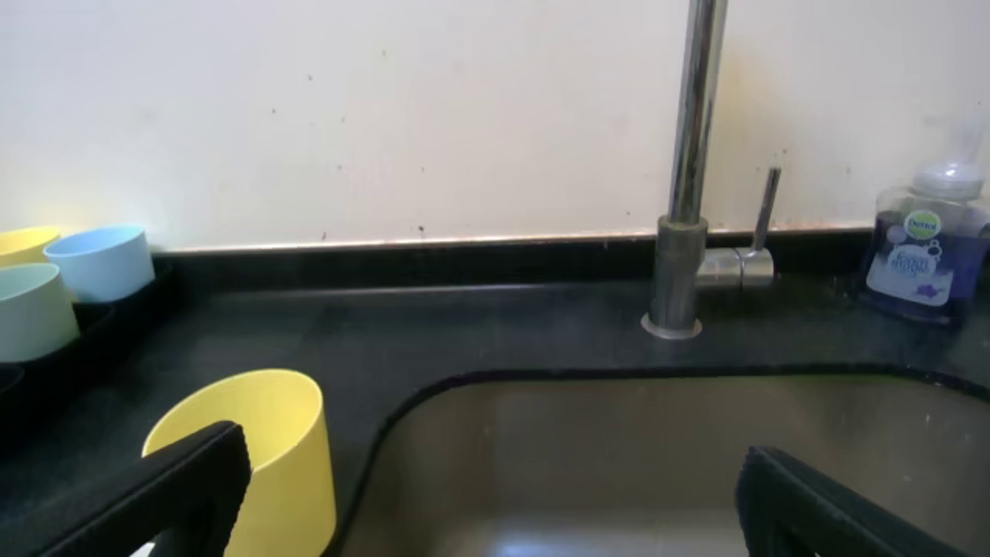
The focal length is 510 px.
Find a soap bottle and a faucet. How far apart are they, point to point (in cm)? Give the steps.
Soap bottle: at (922, 263), depth: about 40.2 cm
Faucet: at (692, 268), depth: about 38.2 cm
Difference in the image plane: about 19.4 cm
Depth difference = 40.2 - 38.2 = 2.0 cm
Total distance = sqrt(difference in the image plane^2 + depth difference^2) = sqrt(19.4^2 + 2.0^2) = 19.5 cm
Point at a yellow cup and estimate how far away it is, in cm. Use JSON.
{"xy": [269, 399], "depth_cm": 26.5}
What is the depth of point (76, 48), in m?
0.44
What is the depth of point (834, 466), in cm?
39.5
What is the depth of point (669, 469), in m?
0.40
